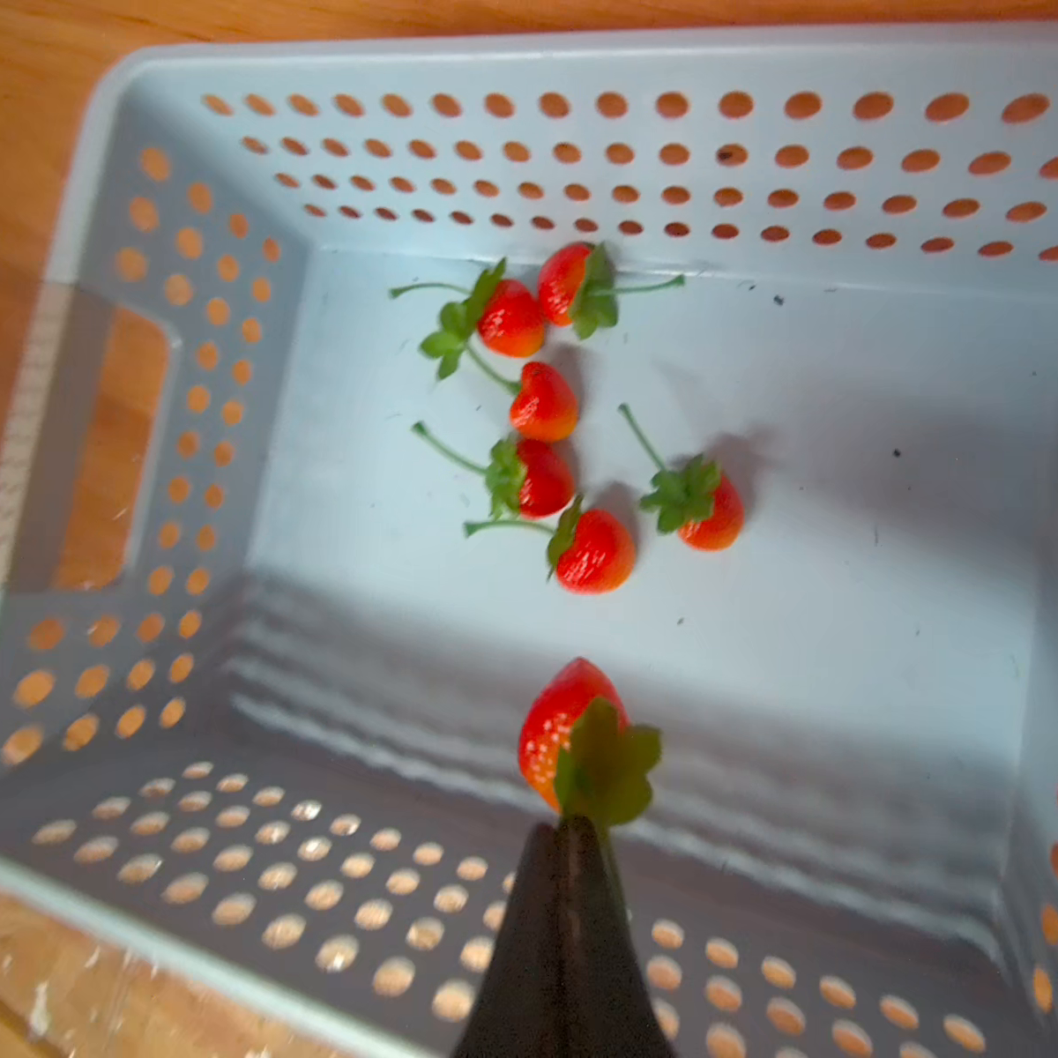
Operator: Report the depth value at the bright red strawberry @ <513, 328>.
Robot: approximately 20.3 centimetres
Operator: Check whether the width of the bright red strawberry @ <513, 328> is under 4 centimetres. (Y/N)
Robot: Y
